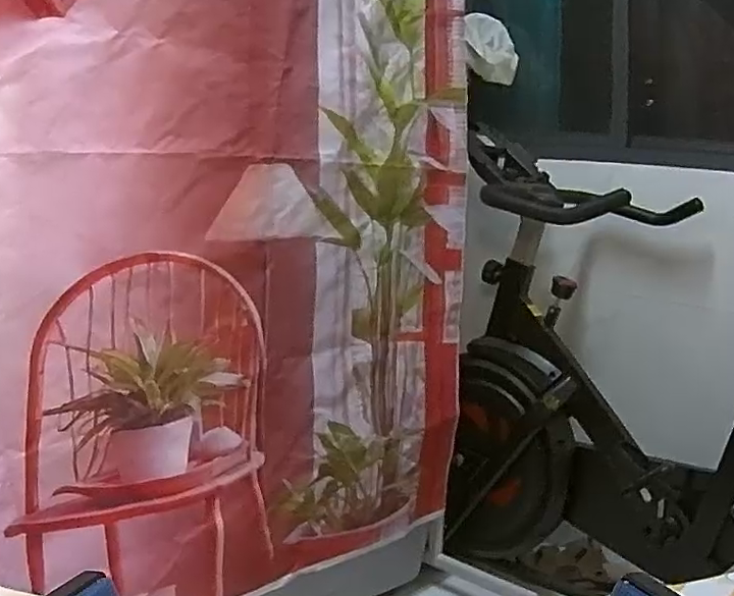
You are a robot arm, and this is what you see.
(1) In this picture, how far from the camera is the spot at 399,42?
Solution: 136.0 centimeters
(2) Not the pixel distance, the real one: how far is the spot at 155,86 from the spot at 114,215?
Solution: 19.2 centimeters
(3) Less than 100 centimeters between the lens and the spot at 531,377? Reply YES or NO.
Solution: NO
